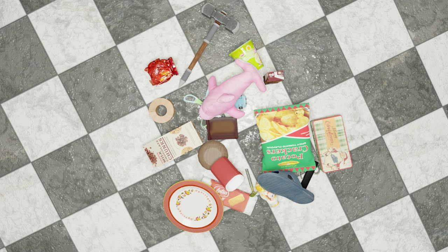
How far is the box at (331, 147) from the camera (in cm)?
119.7
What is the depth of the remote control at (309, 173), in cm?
120.8
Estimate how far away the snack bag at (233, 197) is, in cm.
121.7
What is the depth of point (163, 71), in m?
1.113
